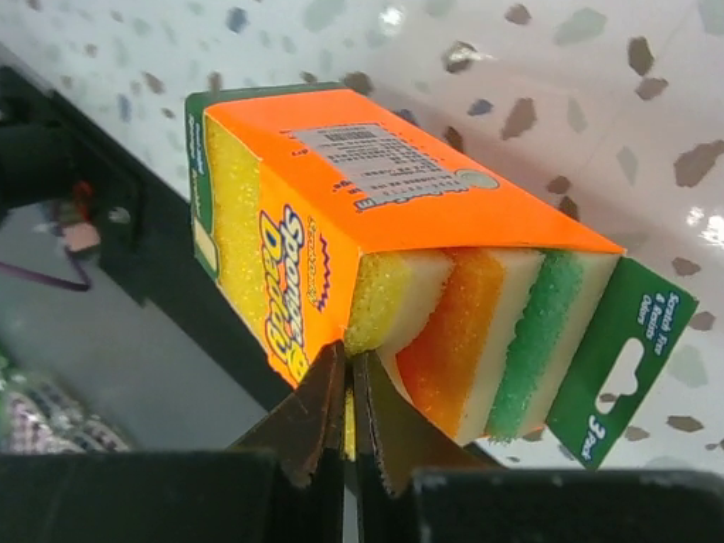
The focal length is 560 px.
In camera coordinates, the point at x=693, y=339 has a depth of 23.5cm.
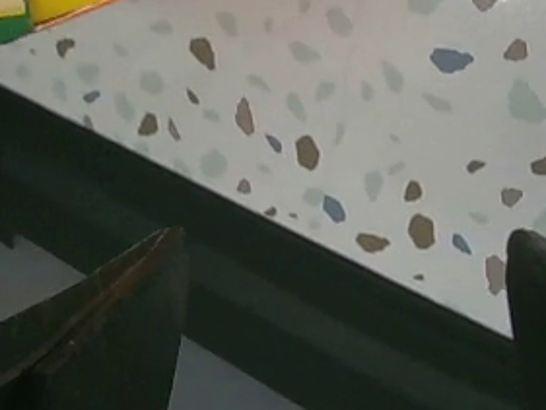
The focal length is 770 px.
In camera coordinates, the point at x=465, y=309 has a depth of 37.3cm.
